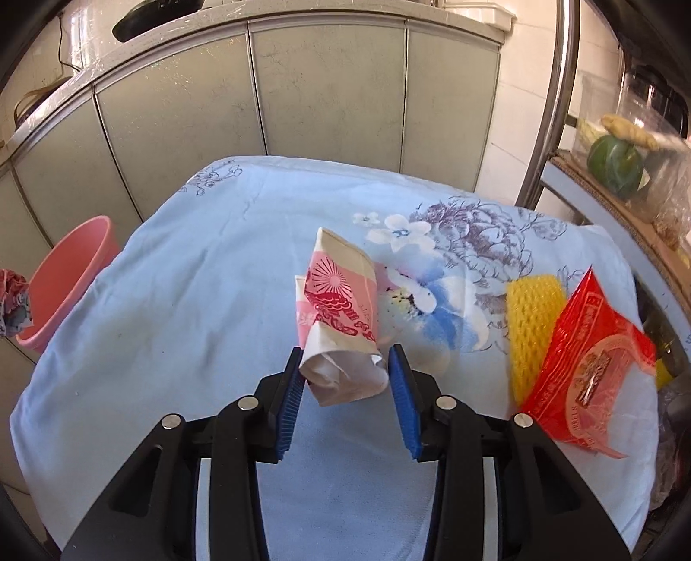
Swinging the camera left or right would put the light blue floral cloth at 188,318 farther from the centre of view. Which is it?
right
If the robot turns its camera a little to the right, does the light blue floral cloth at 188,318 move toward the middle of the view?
no
